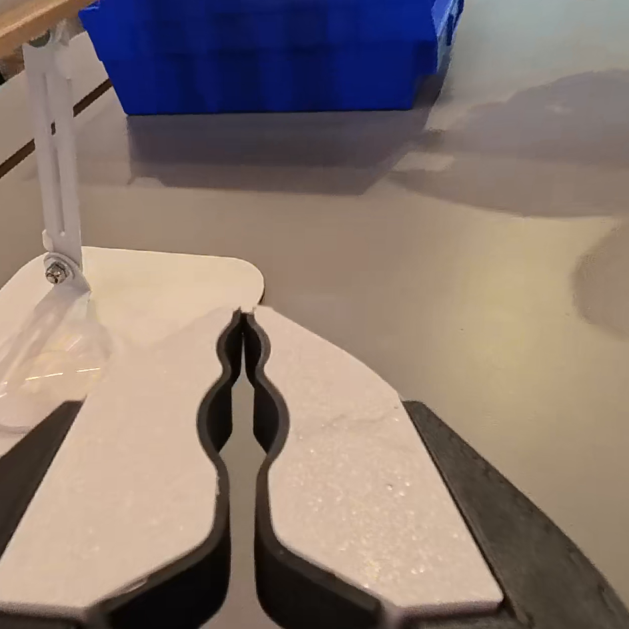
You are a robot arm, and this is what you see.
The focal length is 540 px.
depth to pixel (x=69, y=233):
28 centimetres
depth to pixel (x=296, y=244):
33 centimetres
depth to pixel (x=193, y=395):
9 centimetres
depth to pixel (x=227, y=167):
41 centimetres
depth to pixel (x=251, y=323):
12 centimetres
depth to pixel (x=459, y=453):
9 centimetres
